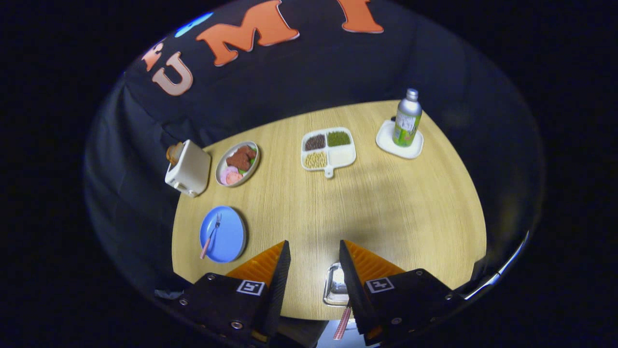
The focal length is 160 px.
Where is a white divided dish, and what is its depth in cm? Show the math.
Location: (340, 153)
Edge pixels: (300, 157), (354, 149)
Apparent span = sqrt((354 - 300)^2 + (157 - 149)^2) = 55 px
True span ≈ 15.8 cm
Distance = focal length * true span / apparent span = 160 * 15.8 / 55 = 46.0 cm
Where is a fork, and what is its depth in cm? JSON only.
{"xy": [217, 224], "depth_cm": 42.5}
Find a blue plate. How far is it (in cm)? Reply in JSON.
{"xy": [226, 247], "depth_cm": 37.5}
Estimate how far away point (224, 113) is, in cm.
64.7
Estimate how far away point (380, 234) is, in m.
0.297
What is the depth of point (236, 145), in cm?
57.6
